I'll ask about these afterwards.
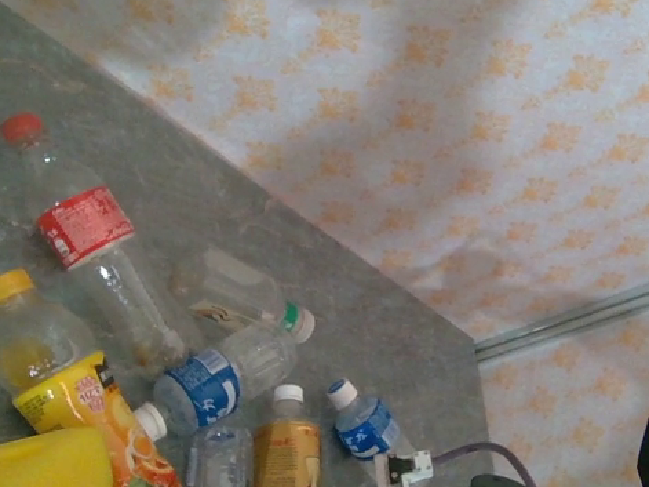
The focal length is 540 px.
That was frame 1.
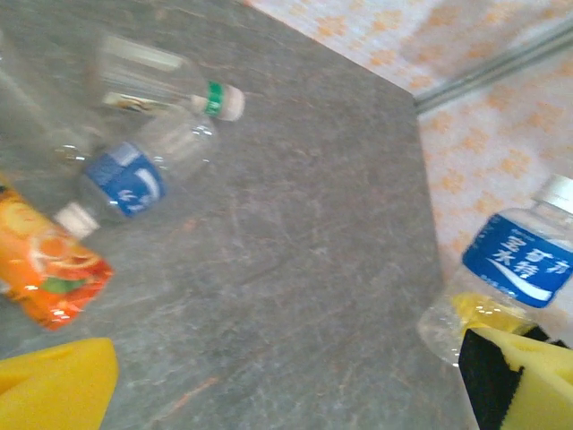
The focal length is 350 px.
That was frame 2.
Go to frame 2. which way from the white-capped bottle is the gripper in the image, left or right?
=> right
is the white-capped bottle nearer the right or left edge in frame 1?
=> left
